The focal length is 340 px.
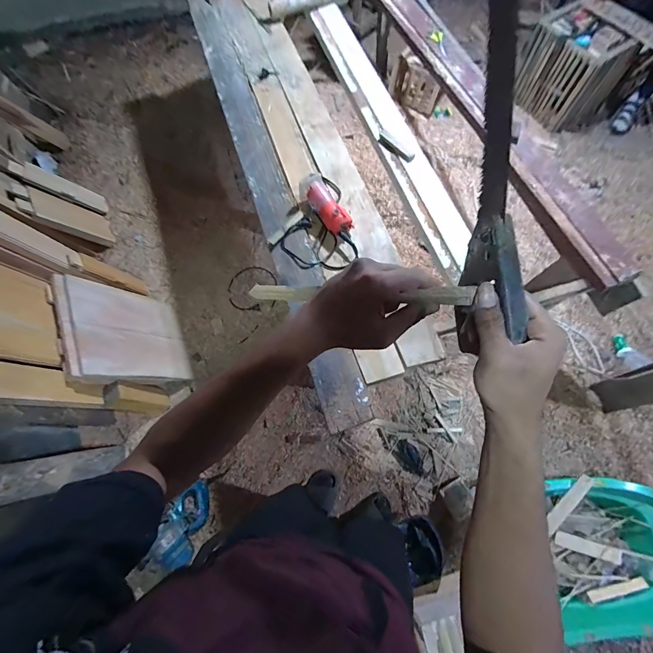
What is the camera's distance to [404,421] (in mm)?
1404

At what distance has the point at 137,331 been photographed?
4.458 ft

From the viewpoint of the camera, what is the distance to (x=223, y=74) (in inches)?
56.89

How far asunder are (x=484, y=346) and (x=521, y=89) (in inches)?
103.86

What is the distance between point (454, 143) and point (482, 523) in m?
2.285

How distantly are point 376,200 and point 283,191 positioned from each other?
0.628 meters

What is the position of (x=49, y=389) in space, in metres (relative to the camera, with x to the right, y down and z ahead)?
(-0.853, 0.195, 1.048)

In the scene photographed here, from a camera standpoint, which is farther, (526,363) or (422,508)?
(422,508)

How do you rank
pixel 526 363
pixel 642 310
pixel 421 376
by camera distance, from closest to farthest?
pixel 526 363 < pixel 421 376 < pixel 642 310

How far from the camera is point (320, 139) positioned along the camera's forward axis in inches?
50.98

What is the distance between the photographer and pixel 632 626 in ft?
3.371

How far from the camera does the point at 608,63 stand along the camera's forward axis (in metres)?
1.790

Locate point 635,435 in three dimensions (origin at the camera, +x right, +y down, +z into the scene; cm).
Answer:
(126.6, 44.6, 139.2)

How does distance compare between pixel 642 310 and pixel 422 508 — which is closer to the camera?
pixel 422 508

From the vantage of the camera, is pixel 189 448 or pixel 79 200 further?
pixel 79 200

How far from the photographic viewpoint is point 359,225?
114.3 cm

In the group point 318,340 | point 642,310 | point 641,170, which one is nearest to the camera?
point 318,340

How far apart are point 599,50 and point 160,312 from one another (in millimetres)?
2566

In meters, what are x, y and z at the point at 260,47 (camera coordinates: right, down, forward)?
(-0.305, -1.295, 1.578)

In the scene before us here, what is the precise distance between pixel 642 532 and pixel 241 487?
4.696 feet

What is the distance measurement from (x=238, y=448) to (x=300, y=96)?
1481mm

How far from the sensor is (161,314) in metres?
1.495

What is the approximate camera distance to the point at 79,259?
4.380 ft
